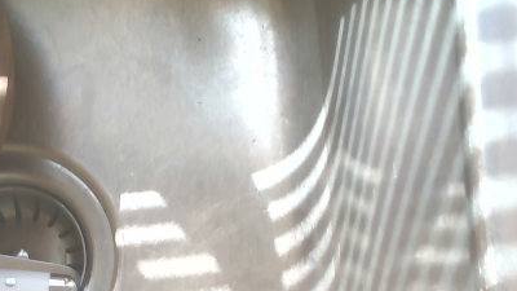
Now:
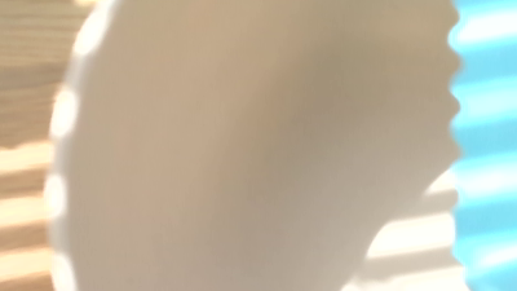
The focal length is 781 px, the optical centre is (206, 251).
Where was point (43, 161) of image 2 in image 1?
out of view
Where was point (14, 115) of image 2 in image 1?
out of view
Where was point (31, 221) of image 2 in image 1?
out of view
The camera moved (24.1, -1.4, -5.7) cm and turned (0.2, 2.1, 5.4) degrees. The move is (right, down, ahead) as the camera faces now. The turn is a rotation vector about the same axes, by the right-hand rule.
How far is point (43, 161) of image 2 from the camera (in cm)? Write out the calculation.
In image 1: out of view, so can't triangulate
Depth by eye ≈ 28.1 cm
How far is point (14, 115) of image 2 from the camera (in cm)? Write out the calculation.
In image 1: out of view, so can't triangulate
Depth by eye ≈ 28.1 cm
